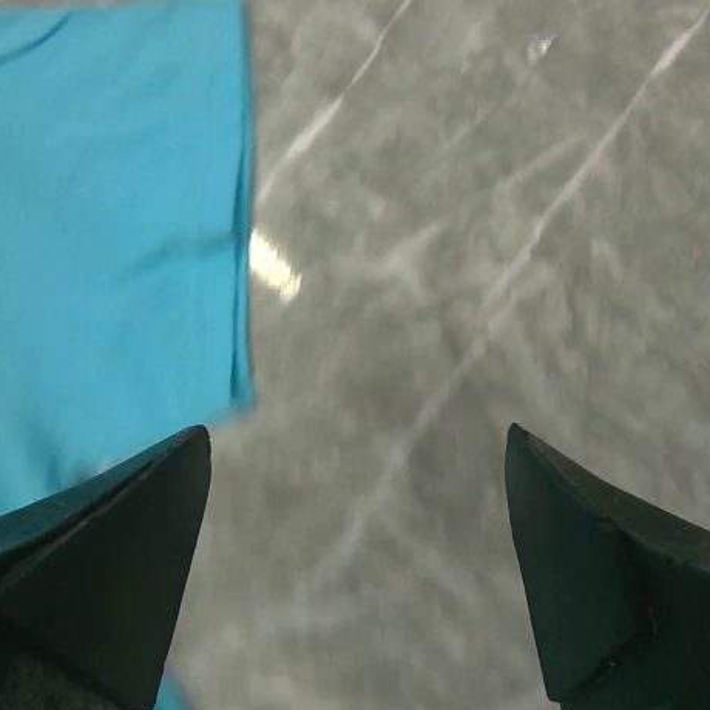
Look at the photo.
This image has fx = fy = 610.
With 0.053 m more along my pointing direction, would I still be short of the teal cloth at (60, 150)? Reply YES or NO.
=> YES
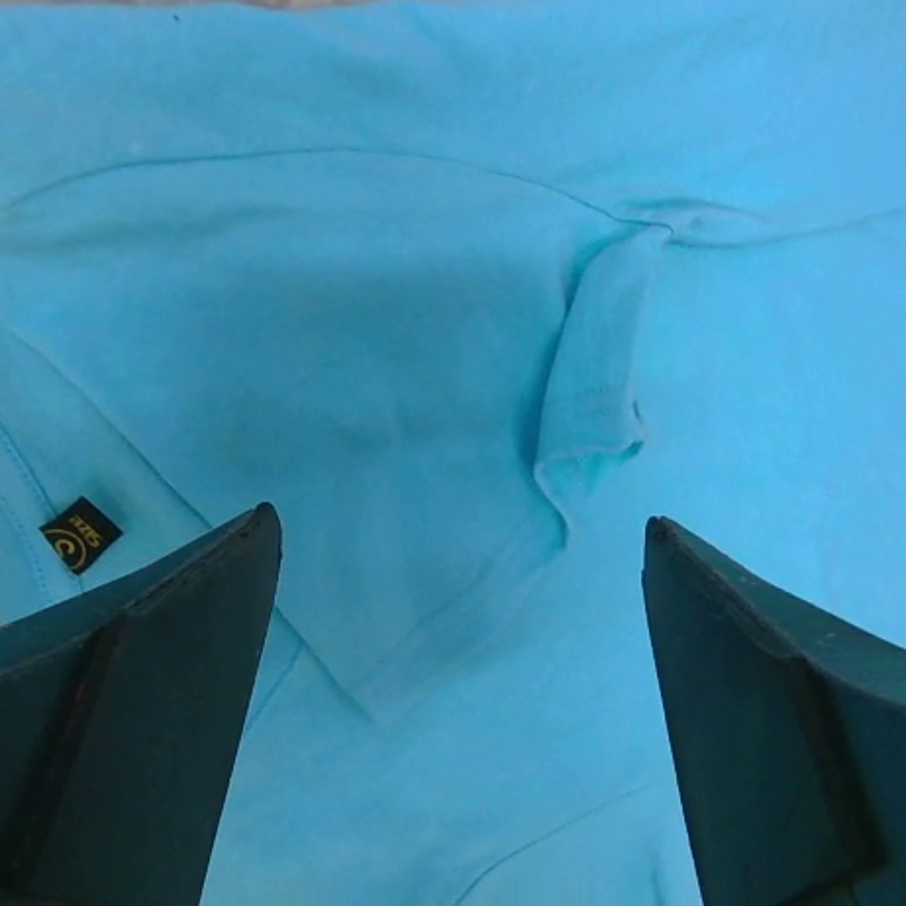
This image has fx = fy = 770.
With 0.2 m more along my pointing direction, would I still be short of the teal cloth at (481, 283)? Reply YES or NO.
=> NO
